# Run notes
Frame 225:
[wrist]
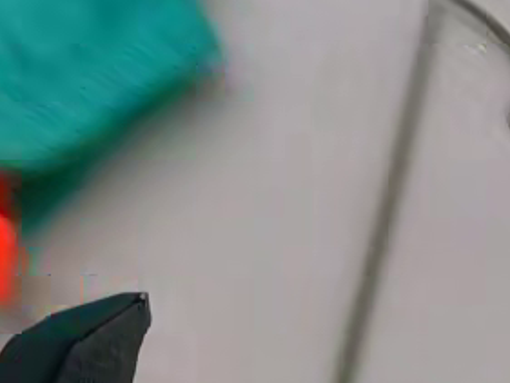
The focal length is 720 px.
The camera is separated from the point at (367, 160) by 25 centimeters.
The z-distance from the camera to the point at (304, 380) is 19 centimeters.
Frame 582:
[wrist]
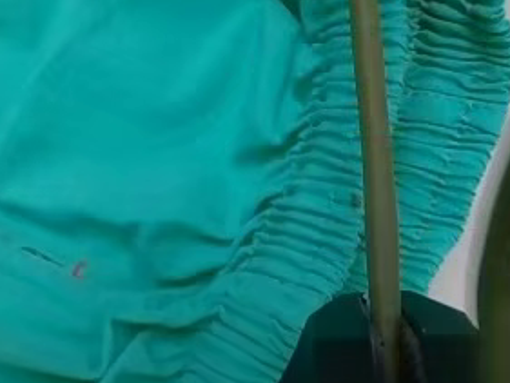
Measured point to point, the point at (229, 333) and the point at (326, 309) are 4 centimeters apart.
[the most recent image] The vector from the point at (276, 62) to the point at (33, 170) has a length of 5 centimeters.
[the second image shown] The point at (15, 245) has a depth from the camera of 14 centimeters.
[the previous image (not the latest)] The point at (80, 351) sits 8 centimeters from the camera.
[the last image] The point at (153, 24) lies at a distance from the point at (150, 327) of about 7 centimeters.
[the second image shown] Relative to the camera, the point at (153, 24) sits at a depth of 16 centimeters.
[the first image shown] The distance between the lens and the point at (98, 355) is 8 centimeters.
